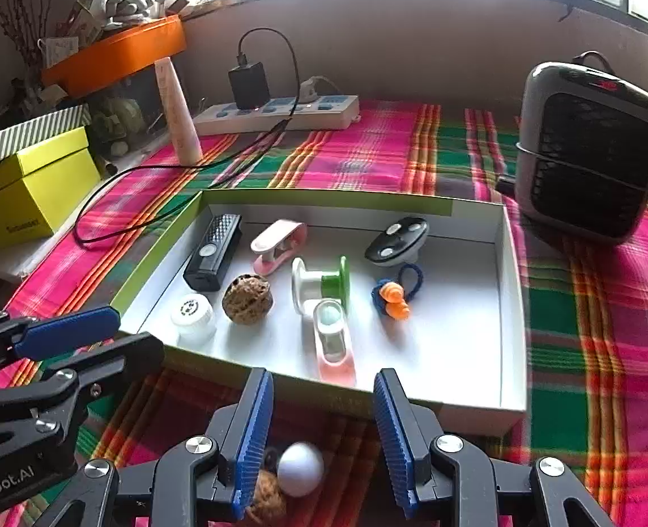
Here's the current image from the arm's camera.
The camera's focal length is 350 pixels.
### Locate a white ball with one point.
(301, 468)

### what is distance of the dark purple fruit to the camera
Can't see any dark purple fruit.

